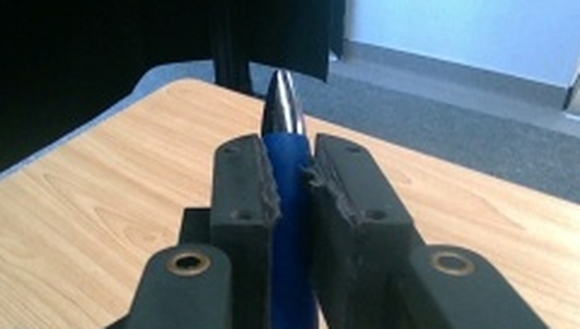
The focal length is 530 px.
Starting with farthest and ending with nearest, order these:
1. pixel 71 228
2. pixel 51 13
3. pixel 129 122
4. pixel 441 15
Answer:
pixel 441 15, pixel 51 13, pixel 129 122, pixel 71 228

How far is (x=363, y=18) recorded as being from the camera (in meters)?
1.894

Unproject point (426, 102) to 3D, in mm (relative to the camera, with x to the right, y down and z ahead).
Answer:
(435, -200, 1733)

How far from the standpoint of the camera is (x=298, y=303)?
0.091 meters

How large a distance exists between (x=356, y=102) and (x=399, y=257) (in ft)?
5.574

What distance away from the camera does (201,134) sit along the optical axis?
49.6 centimetres

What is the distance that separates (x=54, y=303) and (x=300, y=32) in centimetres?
126.0

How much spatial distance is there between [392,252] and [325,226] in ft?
0.045

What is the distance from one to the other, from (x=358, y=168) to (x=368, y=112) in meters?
1.635

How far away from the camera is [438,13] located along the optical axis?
173.1cm

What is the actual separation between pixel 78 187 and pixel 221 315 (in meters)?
0.412

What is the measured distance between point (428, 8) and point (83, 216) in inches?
61.96

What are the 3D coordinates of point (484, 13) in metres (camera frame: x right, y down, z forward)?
(0.592, -0.465, 1.654)

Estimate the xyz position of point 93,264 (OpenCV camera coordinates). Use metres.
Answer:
(-0.140, 0.071, 0.363)

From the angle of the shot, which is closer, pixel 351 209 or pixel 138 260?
pixel 351 209

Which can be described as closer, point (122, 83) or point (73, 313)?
point (73, 313)

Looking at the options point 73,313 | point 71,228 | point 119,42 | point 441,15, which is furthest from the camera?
point 441,15

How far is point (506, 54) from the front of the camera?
5.535ft

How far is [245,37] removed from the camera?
5.119 ft

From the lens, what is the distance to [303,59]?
1.534 m

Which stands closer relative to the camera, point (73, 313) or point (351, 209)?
point (351, 209)

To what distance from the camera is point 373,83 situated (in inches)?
72.70

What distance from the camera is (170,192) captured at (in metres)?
0.425
